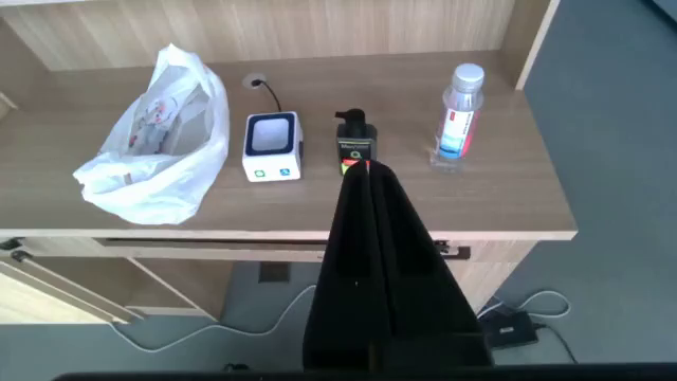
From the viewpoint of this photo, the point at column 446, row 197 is 21 inches away.
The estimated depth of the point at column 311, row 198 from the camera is 22 inches.
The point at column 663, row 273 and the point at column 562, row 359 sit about 19 inches from each other.
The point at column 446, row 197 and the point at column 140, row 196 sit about 19 inches from each other.
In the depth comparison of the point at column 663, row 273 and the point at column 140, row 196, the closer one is the point at column 140, row 196.
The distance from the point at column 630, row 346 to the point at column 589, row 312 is 5 inches.
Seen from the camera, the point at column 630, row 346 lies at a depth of 42 inches.
